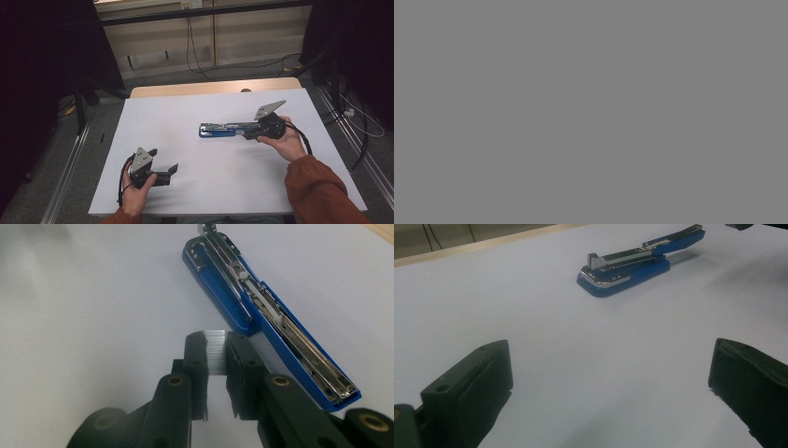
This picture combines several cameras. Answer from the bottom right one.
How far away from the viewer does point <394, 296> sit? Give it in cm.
25.6 cm
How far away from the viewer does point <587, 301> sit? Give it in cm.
25.4 cm
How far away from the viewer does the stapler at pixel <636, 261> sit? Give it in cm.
28.3 cm
